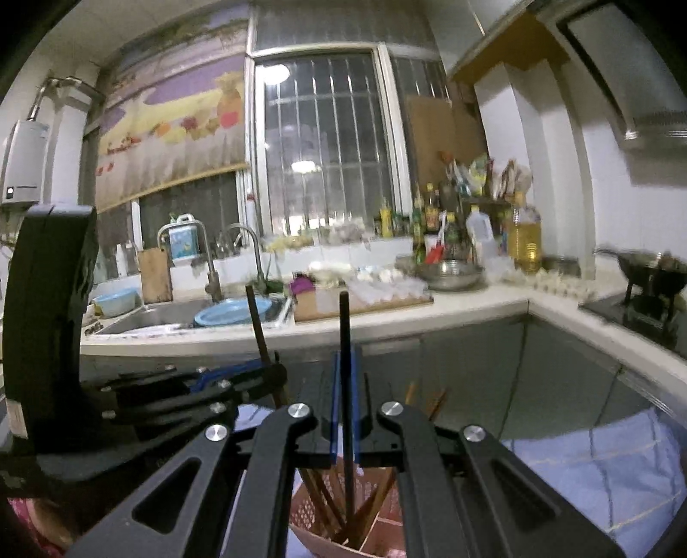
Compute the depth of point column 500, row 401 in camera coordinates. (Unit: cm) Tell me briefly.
Roughly 76.4 cm.

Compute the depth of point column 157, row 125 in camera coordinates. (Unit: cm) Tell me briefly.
Roughly 93.8 cm.

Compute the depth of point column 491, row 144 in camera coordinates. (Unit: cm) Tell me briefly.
Roughly 103.4 cm.

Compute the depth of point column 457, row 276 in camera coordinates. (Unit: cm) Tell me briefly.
Roughly 81.9 cm.

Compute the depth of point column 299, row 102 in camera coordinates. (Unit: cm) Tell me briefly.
Roughly 116.8 cm.

